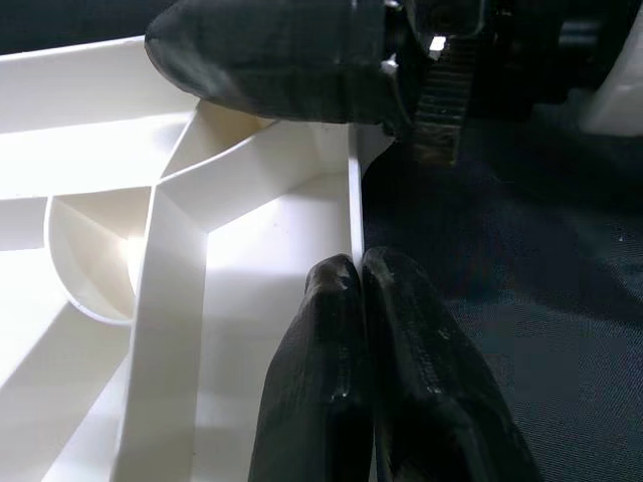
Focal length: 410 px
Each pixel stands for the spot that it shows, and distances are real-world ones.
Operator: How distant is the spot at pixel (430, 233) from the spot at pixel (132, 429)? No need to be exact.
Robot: Around 120 millimetres, point to point.
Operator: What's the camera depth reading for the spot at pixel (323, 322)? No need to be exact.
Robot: Estimated at 66 millimetres.
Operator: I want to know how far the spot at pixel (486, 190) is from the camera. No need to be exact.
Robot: Somewhere near 166 millimetres.
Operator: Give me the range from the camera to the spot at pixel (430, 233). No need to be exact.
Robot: About 163 millimetres.
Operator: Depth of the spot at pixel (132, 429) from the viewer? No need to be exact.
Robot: I'd estimate 96 millimetres.
